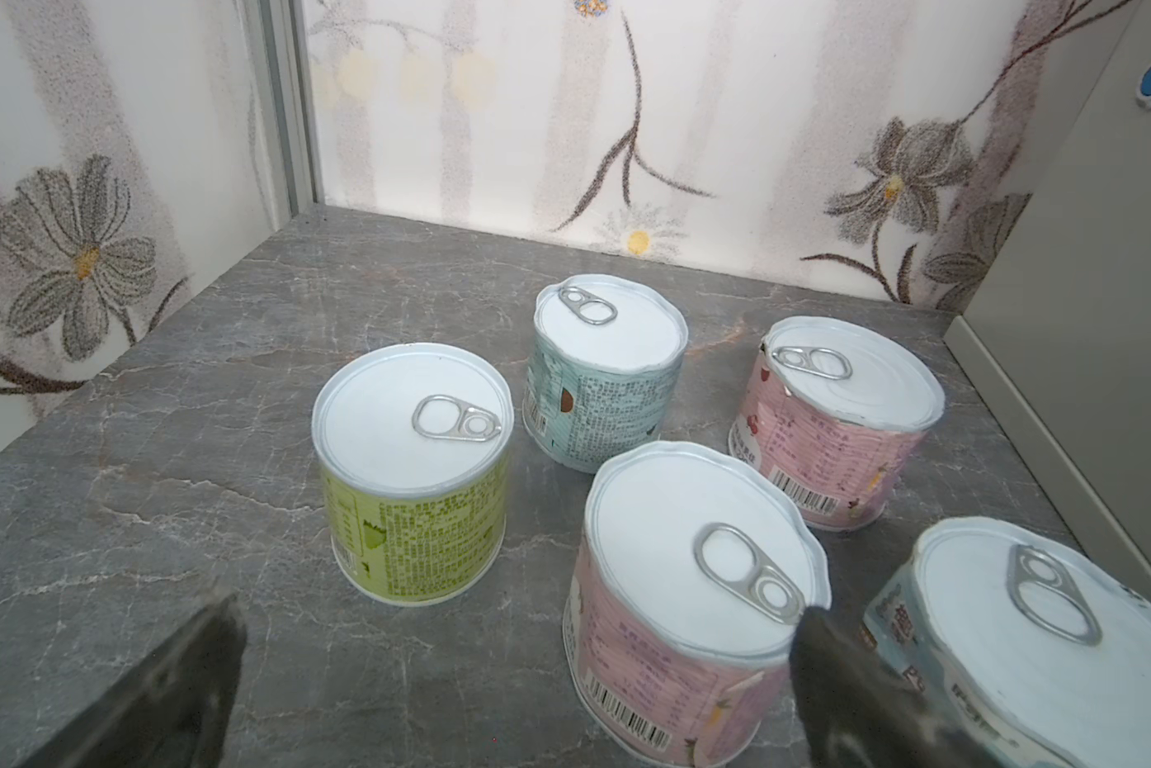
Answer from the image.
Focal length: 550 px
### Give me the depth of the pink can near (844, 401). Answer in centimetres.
23.5

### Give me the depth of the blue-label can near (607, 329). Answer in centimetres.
26.4

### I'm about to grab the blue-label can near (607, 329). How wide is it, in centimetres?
6.7

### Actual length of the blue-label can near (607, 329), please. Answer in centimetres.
9.4

